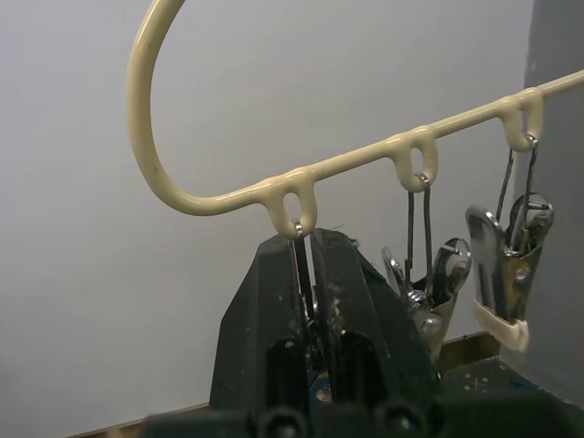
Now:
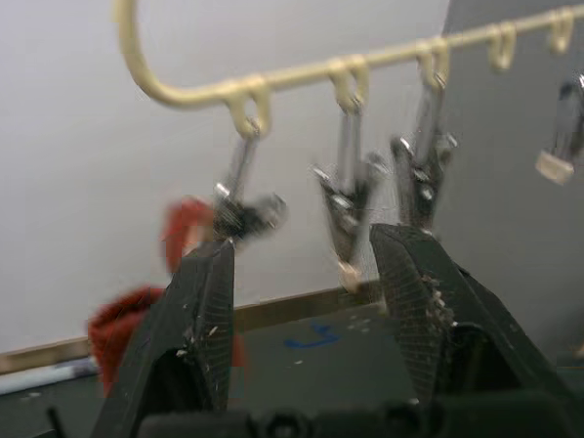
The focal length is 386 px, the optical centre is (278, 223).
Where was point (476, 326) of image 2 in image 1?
on the gripper
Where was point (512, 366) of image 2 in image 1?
on the gripper
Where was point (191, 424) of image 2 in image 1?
on the gripper
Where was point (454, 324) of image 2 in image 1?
on the gripper
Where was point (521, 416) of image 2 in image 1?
on the gripper
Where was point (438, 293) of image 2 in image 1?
on the gripper
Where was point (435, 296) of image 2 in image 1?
on the gripper
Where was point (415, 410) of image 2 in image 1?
on the gripper
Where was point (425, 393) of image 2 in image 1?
on the gripper
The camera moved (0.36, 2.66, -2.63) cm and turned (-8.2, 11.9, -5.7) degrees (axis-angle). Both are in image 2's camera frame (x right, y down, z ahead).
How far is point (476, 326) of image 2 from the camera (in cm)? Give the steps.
In image 1: it moves with the camera, so can't triangulate
Estimated depth ~ 6.5 cm
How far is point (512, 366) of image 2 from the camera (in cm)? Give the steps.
In image 1: it moves with the camera, so can't triangulate
Estimated depth ~ 6.1 cm
